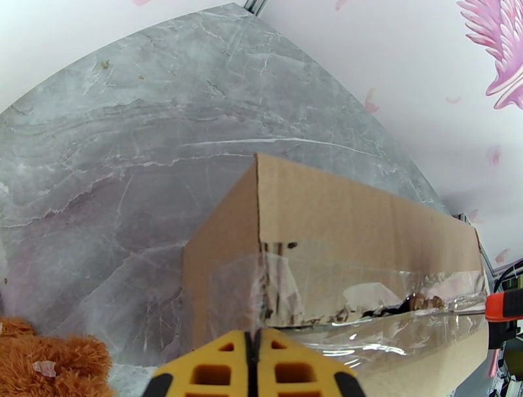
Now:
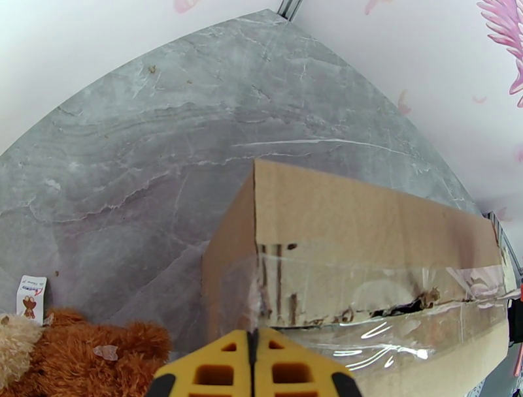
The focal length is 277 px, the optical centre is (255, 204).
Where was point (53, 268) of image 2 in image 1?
[2, 275]
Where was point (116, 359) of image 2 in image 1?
[54, 375]
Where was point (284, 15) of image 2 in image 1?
[250, 9]
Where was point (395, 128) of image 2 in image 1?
[360, 127]
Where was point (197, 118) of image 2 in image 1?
[146, 116]
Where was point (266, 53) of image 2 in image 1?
[226, 47]
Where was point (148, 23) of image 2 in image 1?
[105, 16]
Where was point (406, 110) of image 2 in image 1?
[373, 108]
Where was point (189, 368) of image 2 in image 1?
on the gripper
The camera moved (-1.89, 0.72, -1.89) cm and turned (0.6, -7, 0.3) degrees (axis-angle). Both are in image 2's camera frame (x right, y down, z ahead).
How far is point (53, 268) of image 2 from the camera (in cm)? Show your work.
Match in image 1: (2, 275)
Lens distortion: too large to triangulate
Depth by eye ≈ 19.8 cm
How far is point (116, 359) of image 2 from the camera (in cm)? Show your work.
Match in image 1: (54, 375)
Lens distortion: too large to triangulate
Depth by eye ≈ 12.7 cm
